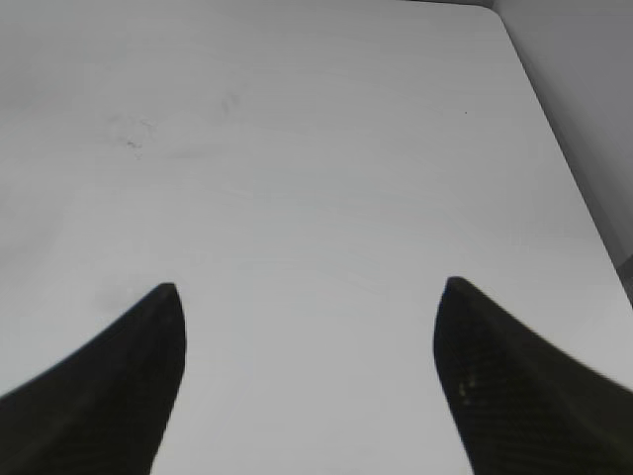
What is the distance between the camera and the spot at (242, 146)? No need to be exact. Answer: 44 centimeters or so.
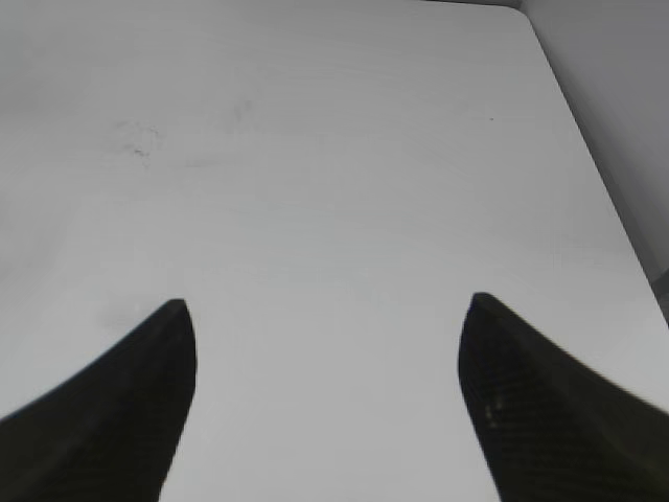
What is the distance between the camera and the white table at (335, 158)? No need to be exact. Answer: 44 centimeters or so.
